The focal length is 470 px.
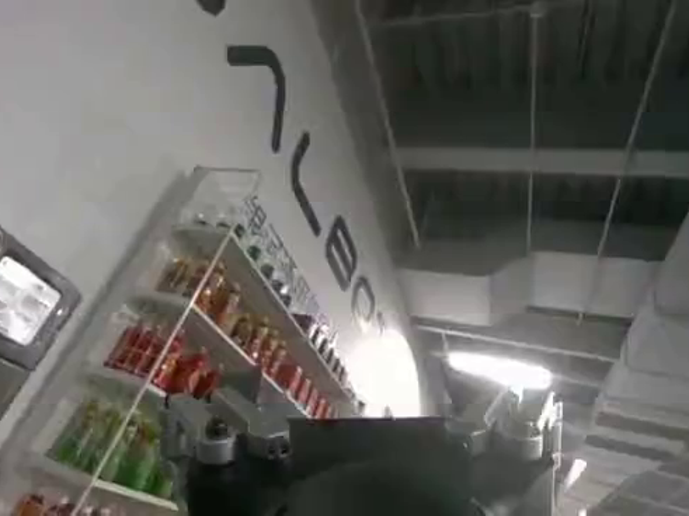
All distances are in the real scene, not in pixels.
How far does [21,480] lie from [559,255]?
15.022 ft

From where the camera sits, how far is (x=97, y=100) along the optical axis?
172.2 cm

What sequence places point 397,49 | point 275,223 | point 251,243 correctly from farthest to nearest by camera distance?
point 397,49 > point 275,223 > point 251,243

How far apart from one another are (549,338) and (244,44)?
4945 millimetres

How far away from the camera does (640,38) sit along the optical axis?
3.264m

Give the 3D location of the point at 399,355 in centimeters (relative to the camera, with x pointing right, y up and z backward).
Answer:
(68.6, -123.0, -586.7)

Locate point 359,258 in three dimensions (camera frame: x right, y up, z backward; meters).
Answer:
(0.140, -0.008, -4.352)

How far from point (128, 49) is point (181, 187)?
603 mm

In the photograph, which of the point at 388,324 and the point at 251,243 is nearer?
the point at 251,243

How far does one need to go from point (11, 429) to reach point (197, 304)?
0.755 meters

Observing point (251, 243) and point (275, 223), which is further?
point (275, 223)

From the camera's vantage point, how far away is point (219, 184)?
216.9 cm

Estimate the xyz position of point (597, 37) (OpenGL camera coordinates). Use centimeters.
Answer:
(180.2, 157.6, -336.3)

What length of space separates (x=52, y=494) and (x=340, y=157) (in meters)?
2.920

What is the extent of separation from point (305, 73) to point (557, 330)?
14.599 ft

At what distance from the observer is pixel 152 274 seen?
6.306 feet

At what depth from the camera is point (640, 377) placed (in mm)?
5360

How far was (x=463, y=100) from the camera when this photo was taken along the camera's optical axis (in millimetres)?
4221

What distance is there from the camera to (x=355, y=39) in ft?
12.481

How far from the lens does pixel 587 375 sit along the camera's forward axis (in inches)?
242.80

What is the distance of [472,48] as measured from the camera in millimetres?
3826

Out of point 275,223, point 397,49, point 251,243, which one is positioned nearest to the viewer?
point 251,243

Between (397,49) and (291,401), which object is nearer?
(291,401)
